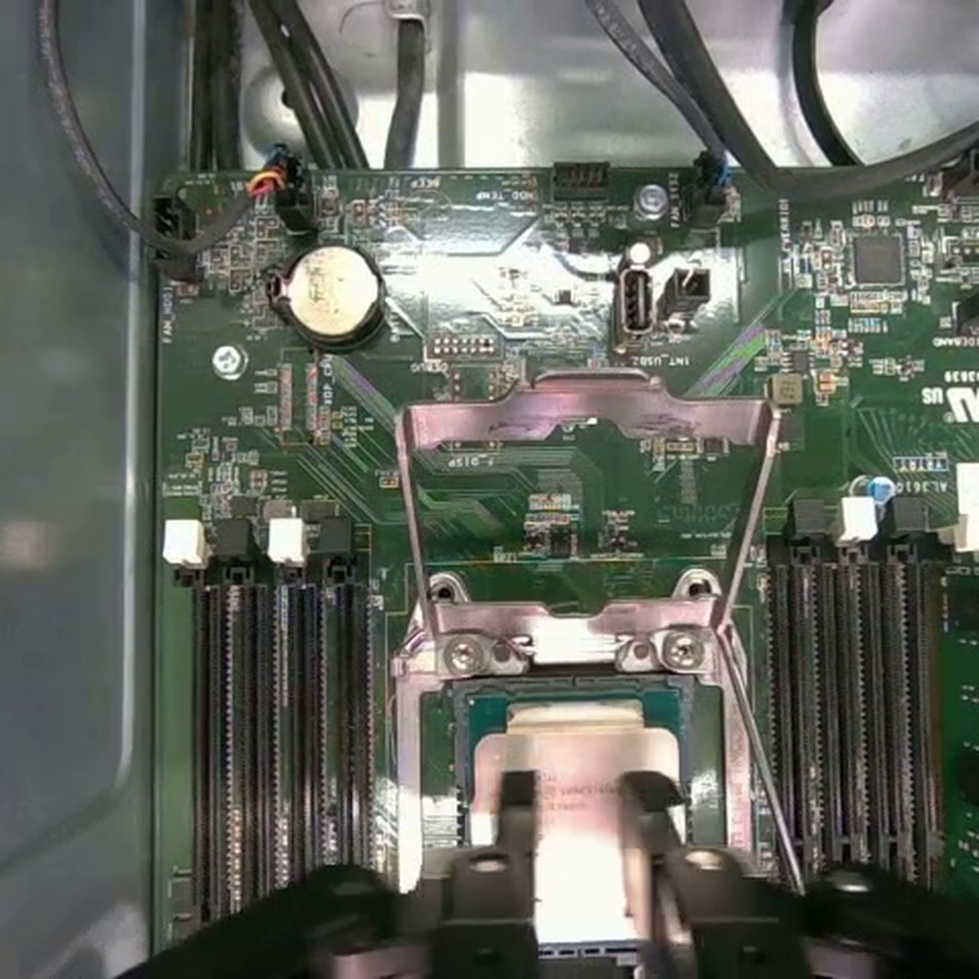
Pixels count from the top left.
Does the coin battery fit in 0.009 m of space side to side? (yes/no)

no

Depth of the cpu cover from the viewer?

around 0.177 m

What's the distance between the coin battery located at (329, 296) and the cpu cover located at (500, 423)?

around 0.046 m

